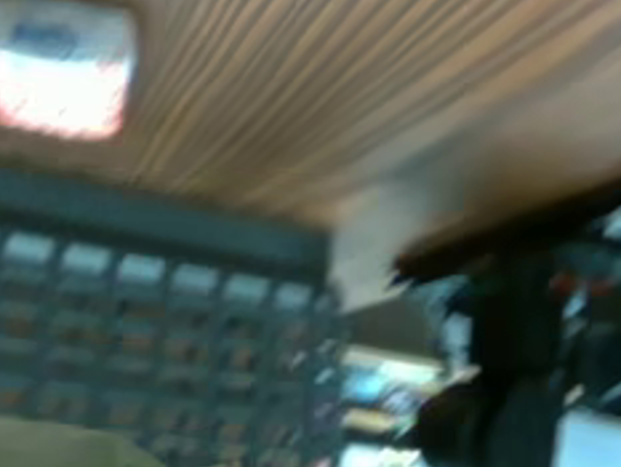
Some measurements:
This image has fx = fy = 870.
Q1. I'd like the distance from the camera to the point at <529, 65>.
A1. 33.4 cm

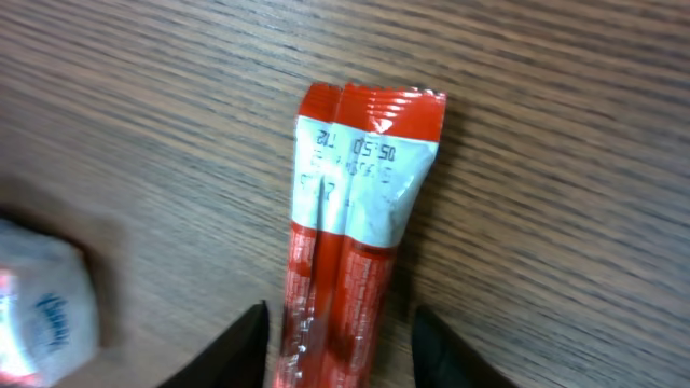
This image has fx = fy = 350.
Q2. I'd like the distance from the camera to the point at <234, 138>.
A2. 10.0 cm

